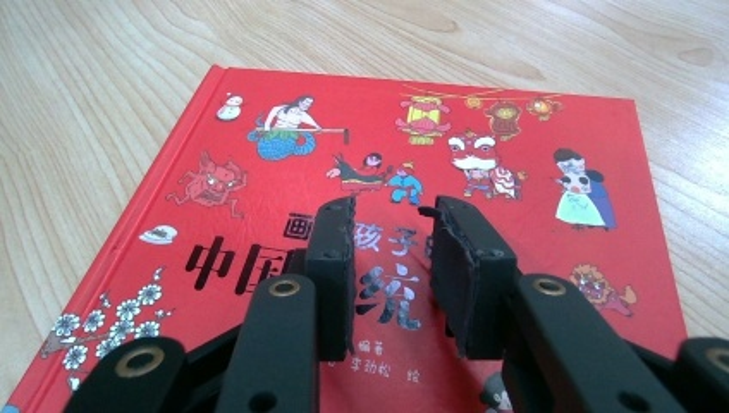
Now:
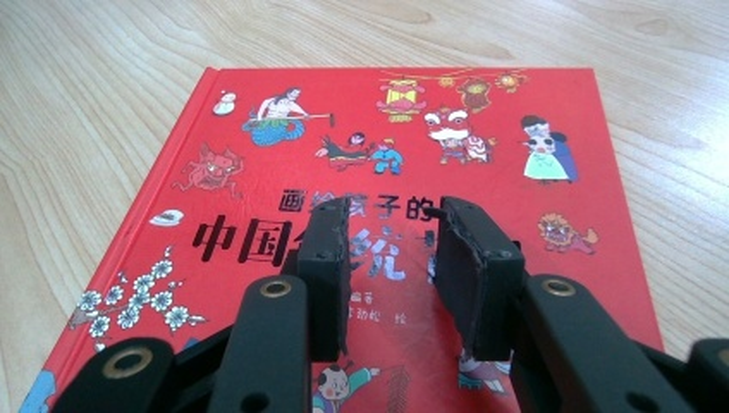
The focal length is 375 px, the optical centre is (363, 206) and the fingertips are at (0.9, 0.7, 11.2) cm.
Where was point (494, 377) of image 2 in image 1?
out of view
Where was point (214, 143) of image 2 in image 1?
[215, 152]
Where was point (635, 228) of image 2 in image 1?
[677, 287]
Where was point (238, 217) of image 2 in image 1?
[237, 241]
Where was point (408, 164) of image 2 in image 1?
[428, 194]
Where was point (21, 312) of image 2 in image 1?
out of view
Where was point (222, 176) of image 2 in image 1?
[223, 191]
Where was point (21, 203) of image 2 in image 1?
[1, 201]
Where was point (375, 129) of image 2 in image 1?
[393, 151]
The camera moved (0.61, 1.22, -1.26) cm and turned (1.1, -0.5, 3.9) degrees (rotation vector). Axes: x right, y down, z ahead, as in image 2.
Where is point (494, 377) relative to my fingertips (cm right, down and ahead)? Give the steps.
Same point in image 1: out of view, so can't triangulate
Estimated depth ≈ 9.7 cm
Right of the camera = (x - centre x) · depth / focal length = (494 - 363) · 9.7 / 375 = 3.4 cm
Down from the camera = (y - centre y) · depth / focal length = (377 - 206) · 9.7 / 375 = 4.4 cm
From the fingertips = (right, down, depth) - fingertips = (3.4, 4.4, 9.7) - (0.9, 0.7, 11.2) = (2.5, 3.7, -1.5) cm
Is that point where the fingertips would close? no
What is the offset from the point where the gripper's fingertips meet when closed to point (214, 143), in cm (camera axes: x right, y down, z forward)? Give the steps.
Same point in image 1: (215, 152)
Lens distortion: small
Corrected for the turn = (215, 152) rotated by (-1.1, 0.5, -3.9) degrees = (216, 170)
Shift in y = 170 - 143 = 27 px
Pixels from centre = 170 - 206 = -36 px
Depth = (focal length · move down - pixels from centre · move ahead) / shift = (375 · 1.22 - (-36) · (-1.26)) / 27 = (457.5 - 45.36) / 27 = 412.14 / 27 = 15.3 cm
Right of the camera = (x - centre x) · depth / focal length = (214 - 363) · 15.3 / 375 = -6.1 cm
Down from the camera = (y - centre y) · depth / focal length = (143 - 206) · 15.3 / 375 = -2.6 cm
From the fingertips = (right, down, depth) - fingertips = (-6.1, -2.6, 15.3) - (0.9, 0.7, 11.2) = (-7.0, -3.3, 4.1) cm
Is that point where the fingertips would close? no
